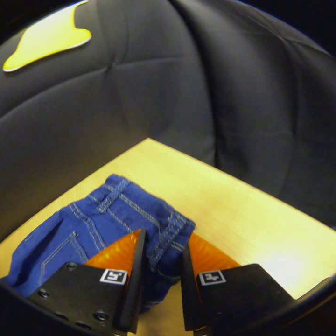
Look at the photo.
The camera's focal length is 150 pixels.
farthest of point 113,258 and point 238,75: point 238,75
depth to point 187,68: 31.8 centimetres
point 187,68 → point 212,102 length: 14.6 centimetres
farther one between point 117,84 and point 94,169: point 94,169
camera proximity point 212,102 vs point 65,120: point 65,120
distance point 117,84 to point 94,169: 20.0 centimetres
